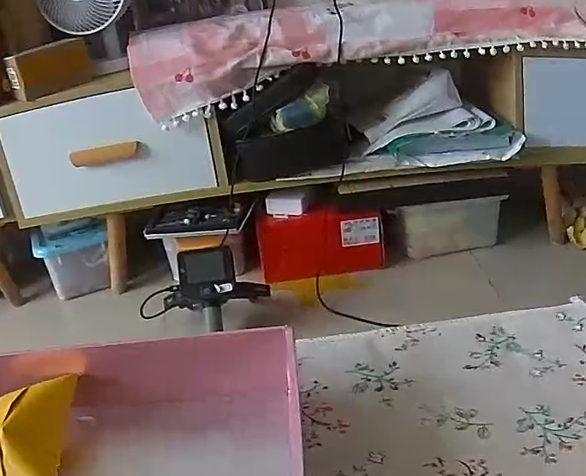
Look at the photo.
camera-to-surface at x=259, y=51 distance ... 99.8 centimetres
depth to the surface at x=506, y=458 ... 30.3 centimetres
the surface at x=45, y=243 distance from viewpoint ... 114.3 centimetres
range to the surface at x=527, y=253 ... 116.8 centimetres
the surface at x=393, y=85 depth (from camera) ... 111.4 centimetres
